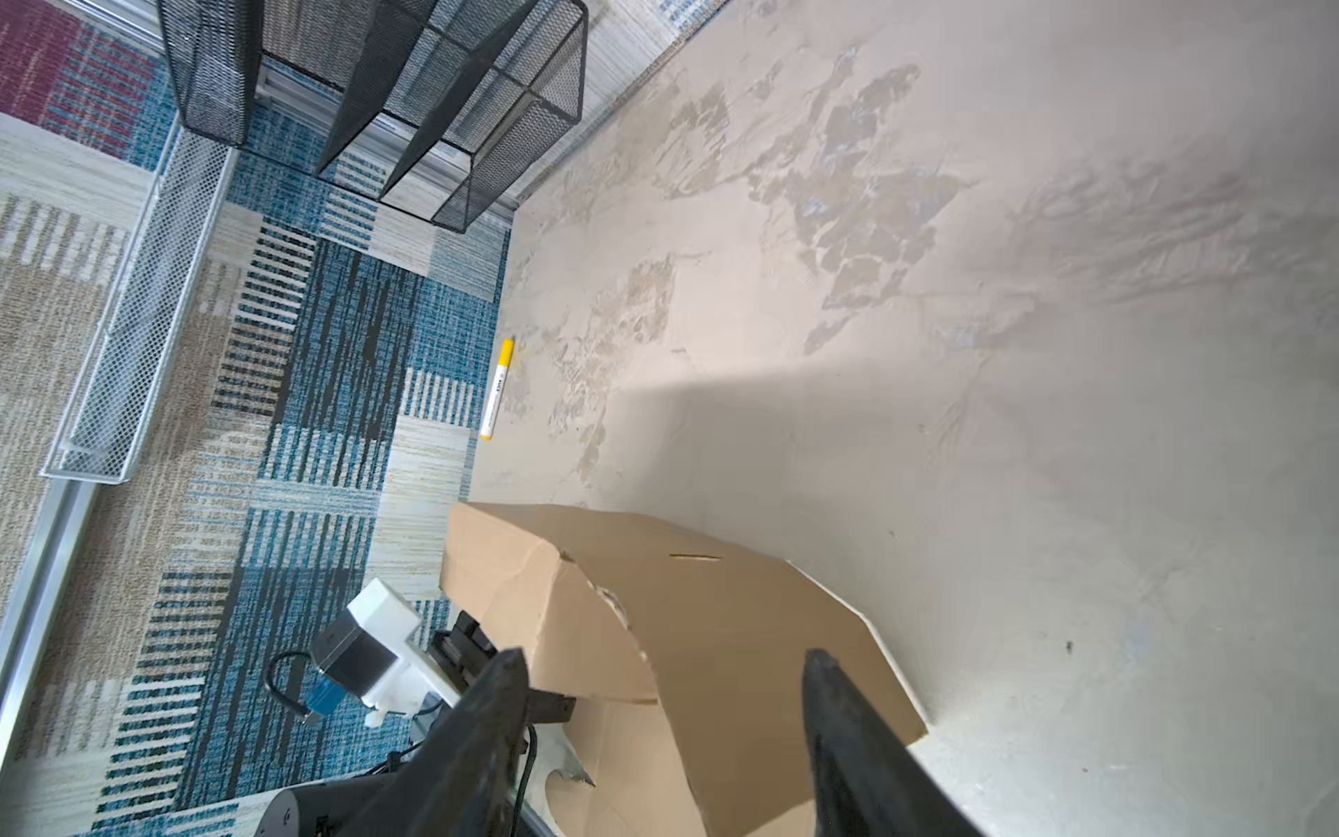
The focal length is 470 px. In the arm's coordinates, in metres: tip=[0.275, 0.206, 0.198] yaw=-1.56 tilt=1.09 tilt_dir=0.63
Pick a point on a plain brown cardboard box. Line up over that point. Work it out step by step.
Plain brown cardboard box: pixel (662, 623)
Where the gripper would land: (976, 637)
Gap right in the picture ≈ -0.064 m
Gap up in the picture ≈ 0.007 m
Picture right, in the arm's axes = (cos(yaw), sin(yaw)) = (cos(-1.56), sin(-1.56)) = (0.011, -1.000)
Picture up, in the arm's axes = (-sin(yaw), cos(yaw)) = (1.000, 0.011)
Move = gap right × picture right + gap up × picture up = -0.064 × (0.011, -1.000) + 0.007 × (1.000, 0.011) = (0.006, 0.064) m
Goal = tip + move = (0.275, 0.206) + (0.006, 0.064) = (0.281, 0.270) m
Length of the move = √(0.006² + 0.064²) = 0.064 m
Lined up before the move (within 0.02 m)? 0.064 ≥ 0.02, so no
